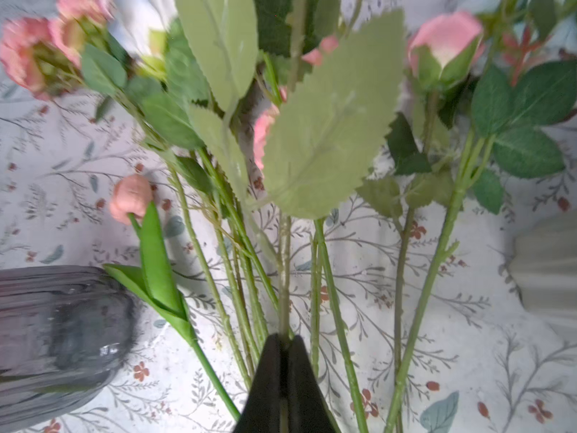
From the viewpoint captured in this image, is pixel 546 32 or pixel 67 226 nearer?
pixel 546 32

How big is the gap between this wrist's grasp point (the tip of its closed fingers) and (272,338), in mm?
10

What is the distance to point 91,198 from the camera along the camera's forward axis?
0.840 ft

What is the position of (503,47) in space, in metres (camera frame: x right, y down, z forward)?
(0.157, -0.116, 0.175)

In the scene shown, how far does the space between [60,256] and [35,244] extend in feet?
0.120

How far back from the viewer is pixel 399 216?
0.196m

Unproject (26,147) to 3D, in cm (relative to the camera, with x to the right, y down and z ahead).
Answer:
(-31.9, -7.9, 28.9)

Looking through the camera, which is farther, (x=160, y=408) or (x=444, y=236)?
(x=160, y=408)

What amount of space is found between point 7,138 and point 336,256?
425 mm

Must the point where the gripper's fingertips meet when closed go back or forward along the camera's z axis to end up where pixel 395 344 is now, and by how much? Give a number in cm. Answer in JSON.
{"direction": "forward", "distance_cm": 8.6}

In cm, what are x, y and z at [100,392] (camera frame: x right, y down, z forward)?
(-16.0, 14.0, 20.7)

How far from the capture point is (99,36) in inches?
9.73

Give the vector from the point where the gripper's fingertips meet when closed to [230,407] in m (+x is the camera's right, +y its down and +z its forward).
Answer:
(-0.036, 0.070, 0.066)

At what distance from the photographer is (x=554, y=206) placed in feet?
0.611

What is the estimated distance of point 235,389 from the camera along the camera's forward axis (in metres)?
0.191

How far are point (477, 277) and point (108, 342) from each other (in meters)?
0.282

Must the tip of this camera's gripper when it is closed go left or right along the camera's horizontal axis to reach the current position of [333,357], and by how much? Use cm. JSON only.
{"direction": "right", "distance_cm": 3.6}

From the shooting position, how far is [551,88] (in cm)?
15.8

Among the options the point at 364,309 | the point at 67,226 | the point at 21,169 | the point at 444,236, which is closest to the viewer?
the point at 444,236

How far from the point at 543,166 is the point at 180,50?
10.05 inches

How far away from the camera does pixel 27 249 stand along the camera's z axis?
253 millimetres

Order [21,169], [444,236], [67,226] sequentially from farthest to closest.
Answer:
[21,169] > [67,226] > [444,236]

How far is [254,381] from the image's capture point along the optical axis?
0.070 metres

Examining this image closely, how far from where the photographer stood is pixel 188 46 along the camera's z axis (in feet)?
0.533

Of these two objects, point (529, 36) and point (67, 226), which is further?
point (67, 226)

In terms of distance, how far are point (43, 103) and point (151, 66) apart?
24.8 cm

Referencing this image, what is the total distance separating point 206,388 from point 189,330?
0.176 feet
